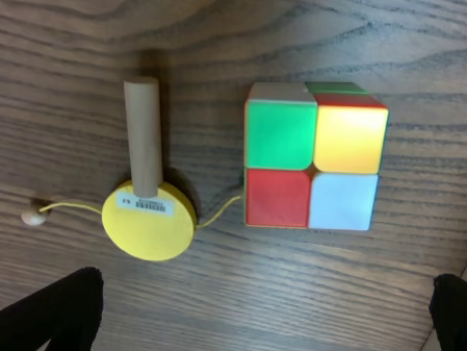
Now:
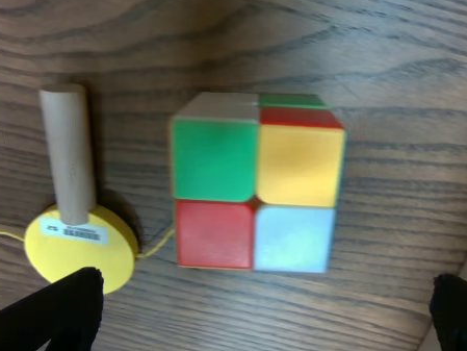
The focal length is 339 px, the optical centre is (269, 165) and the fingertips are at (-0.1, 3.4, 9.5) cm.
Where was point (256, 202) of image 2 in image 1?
[313, 170]
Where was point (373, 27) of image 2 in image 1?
[405, 23]
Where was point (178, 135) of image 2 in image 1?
[251, 115]
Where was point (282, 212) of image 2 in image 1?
[334, 179]
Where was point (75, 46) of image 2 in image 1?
[149, 45]
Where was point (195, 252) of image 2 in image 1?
[260, 213]
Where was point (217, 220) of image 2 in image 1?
[280, 185]
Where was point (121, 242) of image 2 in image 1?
[183, 213]
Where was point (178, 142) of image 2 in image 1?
[251, 121]
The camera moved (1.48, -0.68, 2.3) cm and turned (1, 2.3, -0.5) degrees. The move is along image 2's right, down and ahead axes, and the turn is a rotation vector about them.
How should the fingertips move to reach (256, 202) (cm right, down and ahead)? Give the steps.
Same point in image 1: (313, 170)
Lens distortion: small
With the camera's turn undone = (313, 170) rotated by (-1, -2.3, 0.5) degrees = (299, 176)
Disparity in x = 299 − 256 = 43 px
Pixels from centre = 299 − 269 = 30 px
Depth = (focal length × move right − pixels from centre × move ahead) ÷ disparity = (339 × 1.48 − 30 × 2.3) ÷ 43 = (501.72 − 69) ÷ 43 = 432.72 ÷ 43 = 10.1 cm
Right of the camera = (x − centre x) × depth ÷ focal length = (256 − 269) × 10.1 ÷ 339 = -0.4 cm
Down from the camera = (y − centre y) × depth ÷ focal length = (202 − 165) × 10.1 ÷ 339 = 1.1 cm
From the fingertips = (right, down, depth) − fingertips = (-0.4, 1.1, 10.1) − (-0.1, 3.4, 9.5) = (-0.3, -2.3, 0.6) cm
If I closed now, would that point be between the fingertips? no
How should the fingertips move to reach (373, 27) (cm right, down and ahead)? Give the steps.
Same point in image 1: (405, 23)
Lens distortion: small
With the camera's turn undone = (405, 23) rotated by (-1, -2.3, 0.5) degrees = (390, 33)
Disparity in x = 390 − 373 = 17 px
Pixels from centre = 390 − 269 = 121 px
Depth = (focal length × move right − pixels from centre × move ahead) ÷ disparity = (339 × 1.48 − 121 × 2.3) ÷ 17 = (501.72 − 278.3) ÷ 17 = 223.42 ÷ 17 = 13.1 cm
Right of the camera = (x − centre x) × depth ÷ focal length = (373 − 269) × 13.1 ÷ 339 = 4.0 cm
Down from the camera = (y − centre y) × depth ÷ focal length = (27 − 165) × 13.1 ÷ 339 = -5.3 cm
From the fingertips = (right, down, depth) − fingertips = (4.0, -5.3, 13.1) − (-0.1, 3.4, 9.5) = (4.1, -8.7, 3.6) cm
If I closed now, would that point be between the fingertips? no
